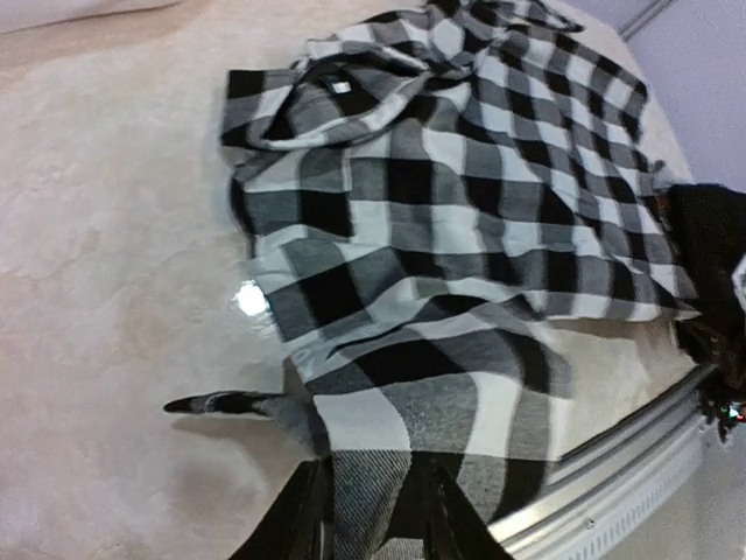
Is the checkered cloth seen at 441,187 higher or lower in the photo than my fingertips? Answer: higher
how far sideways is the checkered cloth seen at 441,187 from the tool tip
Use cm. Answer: right by 5.6 centimeters
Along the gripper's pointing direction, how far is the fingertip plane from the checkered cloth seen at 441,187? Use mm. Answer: approx. 252 millimeters
